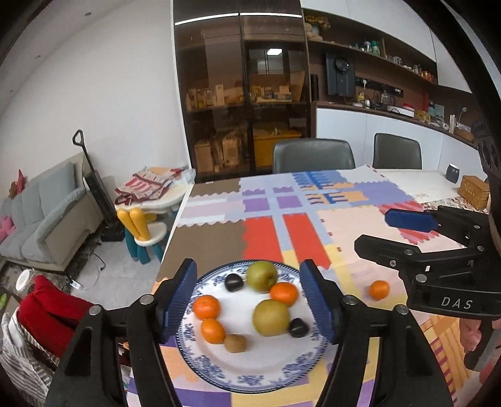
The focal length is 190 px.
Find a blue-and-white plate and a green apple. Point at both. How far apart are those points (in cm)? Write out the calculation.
Blue-and-white plate: at (274, 362), depth ≈ 18.3 cm
Green apple: at (261, 276), depth ≈ 26.2 cm
Difference in the image plane ≈ 9.5 cm
Depth difference = 26.2 - 18.3 = 7.9 cm
Distance = √(difference in the image plane² + depth difference²) = √(9.5² + 7.9²) = 12.4 cm
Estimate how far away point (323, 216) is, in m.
0.440
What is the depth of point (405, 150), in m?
0.770
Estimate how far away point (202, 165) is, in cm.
132.6
